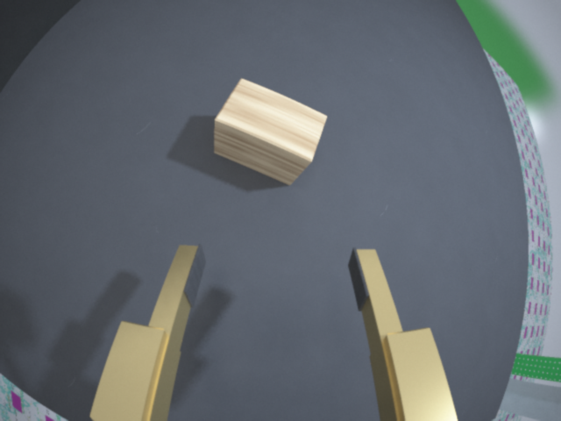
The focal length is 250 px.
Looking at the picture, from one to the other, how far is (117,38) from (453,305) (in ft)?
1.967

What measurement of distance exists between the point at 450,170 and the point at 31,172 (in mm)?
561

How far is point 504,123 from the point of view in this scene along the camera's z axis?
446 mm

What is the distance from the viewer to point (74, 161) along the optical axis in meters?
0.196

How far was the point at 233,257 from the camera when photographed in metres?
0.219

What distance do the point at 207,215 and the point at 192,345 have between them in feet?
0.396

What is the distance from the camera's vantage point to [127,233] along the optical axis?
19.9cm

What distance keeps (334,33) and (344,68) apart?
0.086 metres

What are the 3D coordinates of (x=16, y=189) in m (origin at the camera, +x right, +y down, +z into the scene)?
(-0.300, -0.023, 0.168)

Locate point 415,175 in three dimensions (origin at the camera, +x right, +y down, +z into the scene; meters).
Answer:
(0.179, -0.046, 0.296)

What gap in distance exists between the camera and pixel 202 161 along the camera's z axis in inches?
9.10

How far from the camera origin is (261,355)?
20.5 centimetres

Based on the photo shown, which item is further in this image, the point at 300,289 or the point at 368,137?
the point at 368,137

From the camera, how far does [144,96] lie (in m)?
0.230

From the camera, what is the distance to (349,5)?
36.8 centimetres

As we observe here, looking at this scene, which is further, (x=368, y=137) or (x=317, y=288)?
(x=368, y=137)

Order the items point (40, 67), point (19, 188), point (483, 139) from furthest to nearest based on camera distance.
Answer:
point (483, 139)
point (40, 67)
point (19, 188)

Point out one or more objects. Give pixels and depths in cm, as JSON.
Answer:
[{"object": "block", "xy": [267, 132], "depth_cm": 18.5}]
